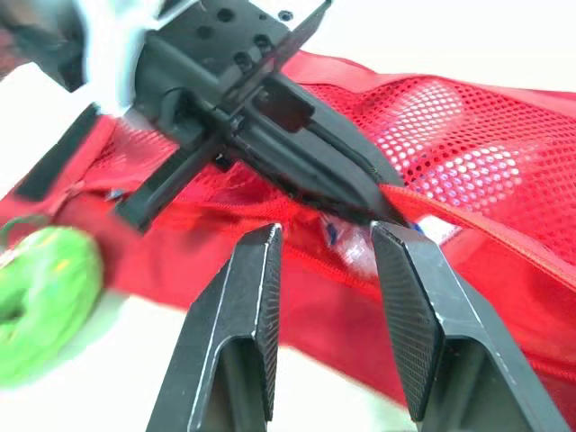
1. Is the point at column 68, row 344 less than 28 centimeters from the camera?
yes
2. Quick one: the point at column 318, row 117 nearer the lens than the point at column 143, row 150?
yes
3. The point at column 219, row 180 is how far from the camera (cm)? Tell me briefly.
Roughly 18.7 centimeters.
4. In this picture, how far from the camera is the point at column 538, row 202 (cm)? Tell me briefly.
About 15.0 centimeters.
5. Tell me how far it is between the point at column 219, row 180 and the point at column 143, row 150. Report lengths in cm. Tell me briefly.
Approximately 6.0 centimeters.
